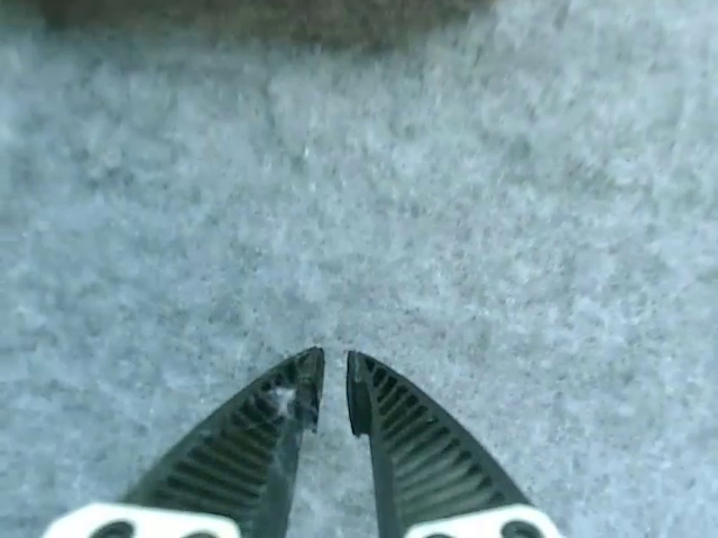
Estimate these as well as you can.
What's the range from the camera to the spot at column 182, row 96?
13.2 cm

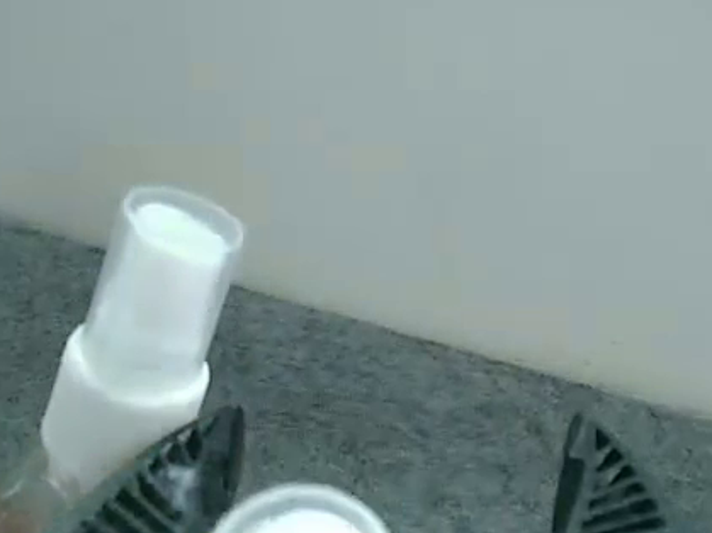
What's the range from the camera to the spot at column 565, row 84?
29.8 cm

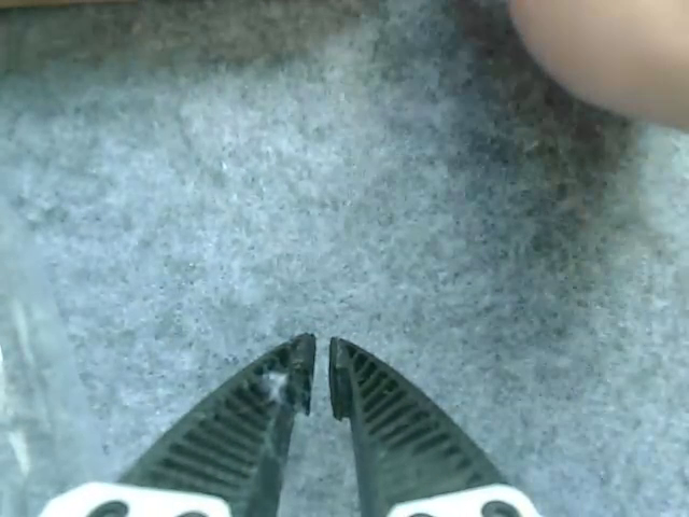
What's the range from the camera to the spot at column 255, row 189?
13.6 cm

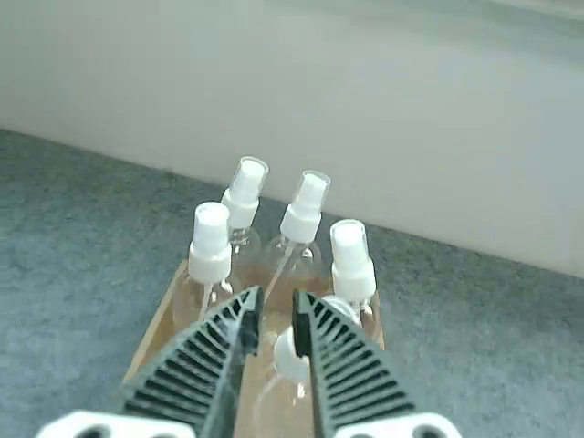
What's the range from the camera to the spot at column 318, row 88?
41.6 cm

